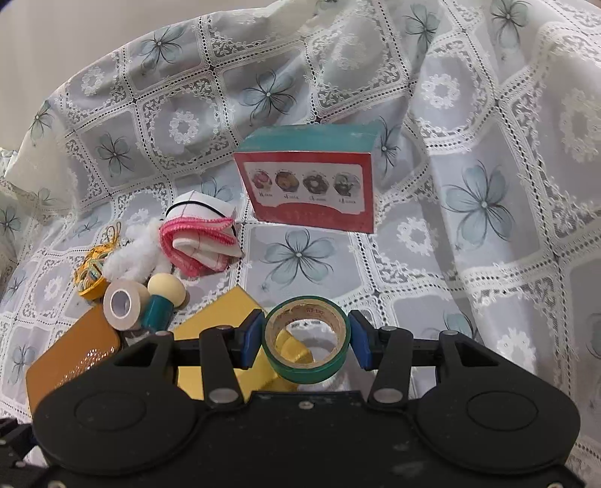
<question>Which one is deeper in the image, the spot at (437, 81) or the spot at (283, 373)?
A. the spot at (437, 81)
B. the spot at (283, 373)</question>
<answer>A.</answer>
<question>distance from camera to the spot at (391, 125)?
A. 30.4 centimeters
B. 19.7 centimeters</question>
<answer>A.</answer>
<question>Give an estimate of the distance between the spot at (216, 336) and the spot at (136, 173).
A. 38.2 centimeters
B. 54.1 centimeters
C. 108.6 centimeters
D. 76.7 centimeters</question>
<answer>A.</answer>
<question>Find the distance between the spot at (499, 248) and the camera.
A. 19.4 centimeters
B. 10.3 centimeters
C. 5.4 centimeters</question>
<answer>A.</answer>
<question>Estimate the camera's range to the spot at (216, 336).
A. 8.8 centimeters
B. 18.7 centimeters</question>
<answer>A.</answer>
<question>How far would I have to move to get from the spot at (499, 248) to the spot at (350, 41) in a straight line?
A. 26.4 centimeters
B. 10.3 centimeters
C. 42.2 centimeters
D. 16.5 centimeters</question>
<answer>A.</answer>
<question>Is it the case that the spot at (350, 41) is closer to the camera than the spot at (136, 173)?
A. No
B. Yes</question>
<answer>B.</answer>
